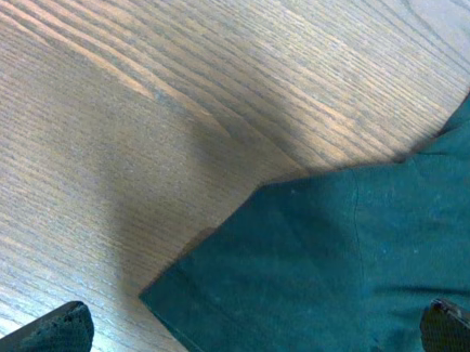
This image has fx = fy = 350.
> How much space is there between your fingertips and the fabric at (466, 224) (centimeters)? Leave out the unit.
29.1
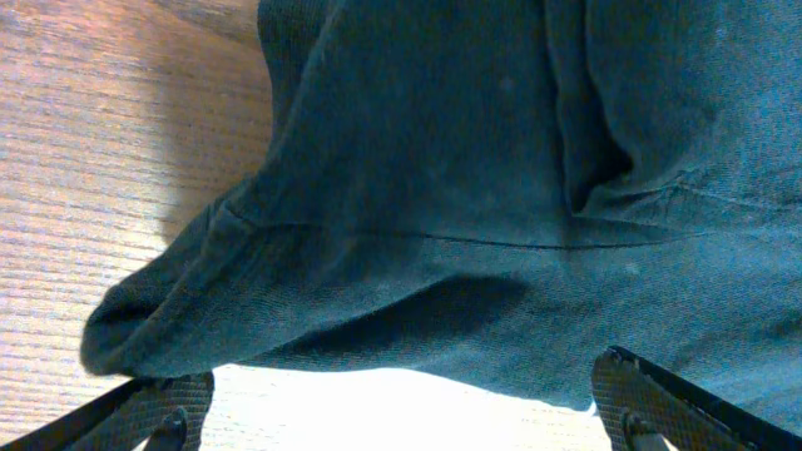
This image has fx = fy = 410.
> How much space is there between your fingertips and the dark fabric at (516, 207) (centimeters)? Leave out the unit.
5.4
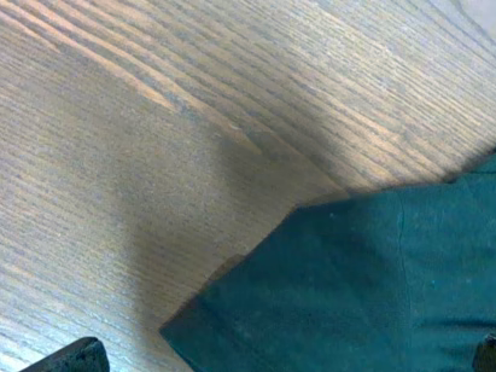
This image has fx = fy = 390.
> How much space is there between your fingertips and the fabric at (328, 337) (centimeters)? Leave out the unit.
15.7
